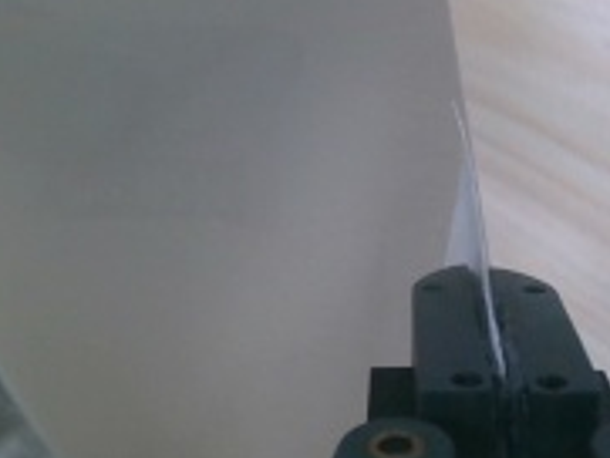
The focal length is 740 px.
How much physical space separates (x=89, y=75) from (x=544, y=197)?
0.590 feet

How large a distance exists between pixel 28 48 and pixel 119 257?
0.109 feet

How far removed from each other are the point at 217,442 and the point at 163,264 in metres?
0.045

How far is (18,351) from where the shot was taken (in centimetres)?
10.8

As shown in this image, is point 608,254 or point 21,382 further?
point 608,254

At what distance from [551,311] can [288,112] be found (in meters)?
0.054

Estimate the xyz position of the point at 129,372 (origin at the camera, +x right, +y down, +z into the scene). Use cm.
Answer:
(-2.8, 2.4, 12.4)

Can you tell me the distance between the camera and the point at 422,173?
0.492ft

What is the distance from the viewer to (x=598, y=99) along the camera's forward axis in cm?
26.1

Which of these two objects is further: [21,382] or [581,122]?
[581,122]

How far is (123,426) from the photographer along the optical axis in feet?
0.420

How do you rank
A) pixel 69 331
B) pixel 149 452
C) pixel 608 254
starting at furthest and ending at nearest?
pixel 608 254 → pixel 149 452 → pixel 69 331

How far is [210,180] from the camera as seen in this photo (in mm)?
118

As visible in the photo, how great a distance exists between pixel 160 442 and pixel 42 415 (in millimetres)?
26

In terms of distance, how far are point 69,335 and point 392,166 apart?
67 mm

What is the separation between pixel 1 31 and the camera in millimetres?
88

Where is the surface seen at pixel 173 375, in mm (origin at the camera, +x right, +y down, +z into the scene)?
(-22, 26, 130)

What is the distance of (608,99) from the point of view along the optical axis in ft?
0.850

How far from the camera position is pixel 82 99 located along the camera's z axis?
0.098 metres

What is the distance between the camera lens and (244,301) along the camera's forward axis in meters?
0.134

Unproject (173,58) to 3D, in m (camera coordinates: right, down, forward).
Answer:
(-0.017, -0.023, 0.104)

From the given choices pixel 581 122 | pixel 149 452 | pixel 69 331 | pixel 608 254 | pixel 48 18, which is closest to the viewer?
pixel 48 18

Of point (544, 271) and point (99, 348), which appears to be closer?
point (99, 348)
